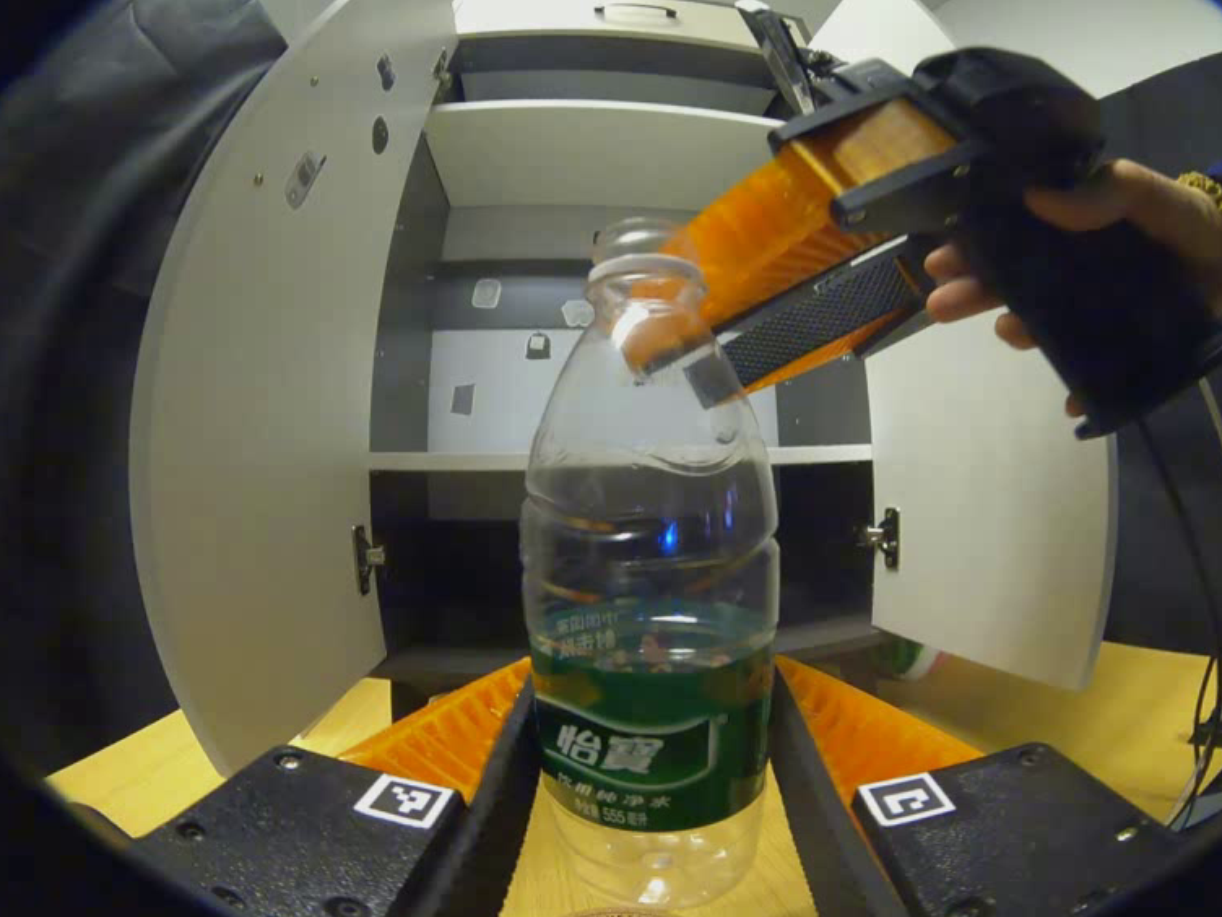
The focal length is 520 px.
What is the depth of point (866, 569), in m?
0.47
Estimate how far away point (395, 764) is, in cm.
7.6
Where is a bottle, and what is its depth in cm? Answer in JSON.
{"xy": [647, 512], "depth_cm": 10.7}
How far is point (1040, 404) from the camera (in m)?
0.27
